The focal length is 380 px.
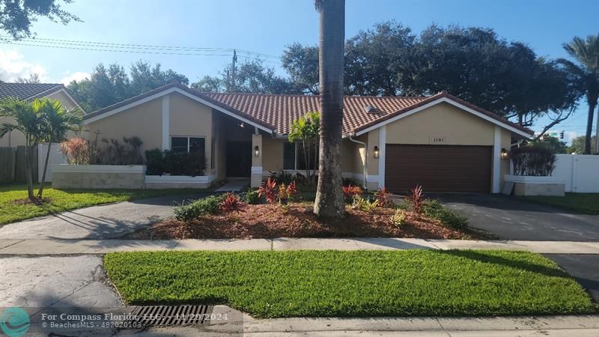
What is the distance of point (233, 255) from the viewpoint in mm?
6477

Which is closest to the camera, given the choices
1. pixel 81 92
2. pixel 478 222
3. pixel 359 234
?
pixel 359 234

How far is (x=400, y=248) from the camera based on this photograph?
7273 millimetres

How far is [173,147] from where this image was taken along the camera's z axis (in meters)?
17.0

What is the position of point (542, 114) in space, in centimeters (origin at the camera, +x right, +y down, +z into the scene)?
(2226, -497, 3522)

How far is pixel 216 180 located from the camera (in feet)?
61.1

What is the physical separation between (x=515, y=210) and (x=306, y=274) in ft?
31.1

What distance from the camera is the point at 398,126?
16625 mm

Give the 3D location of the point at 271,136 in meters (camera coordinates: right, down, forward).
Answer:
(-1.35, -1.52, 18.42)

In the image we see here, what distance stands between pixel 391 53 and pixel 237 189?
21120 mm

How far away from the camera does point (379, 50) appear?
32.1 m

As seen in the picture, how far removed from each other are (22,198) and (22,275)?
332 inches

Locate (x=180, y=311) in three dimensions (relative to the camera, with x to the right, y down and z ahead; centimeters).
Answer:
(-140, 168, 452)

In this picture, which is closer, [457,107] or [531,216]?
[531,216]

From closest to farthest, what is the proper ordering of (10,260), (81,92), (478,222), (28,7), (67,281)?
(67,281) → (10,260) → (478,222) → (28,7) → (81,92)

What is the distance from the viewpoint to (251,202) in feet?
37.1

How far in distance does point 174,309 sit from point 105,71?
3899 cm

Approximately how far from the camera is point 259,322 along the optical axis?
4273mm

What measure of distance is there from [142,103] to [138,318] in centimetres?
1411

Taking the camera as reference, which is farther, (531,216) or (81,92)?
(81,92)

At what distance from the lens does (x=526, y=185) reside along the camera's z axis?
15750 mm

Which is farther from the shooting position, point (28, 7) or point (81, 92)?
point (81, 92)

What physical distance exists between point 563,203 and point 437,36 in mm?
21759
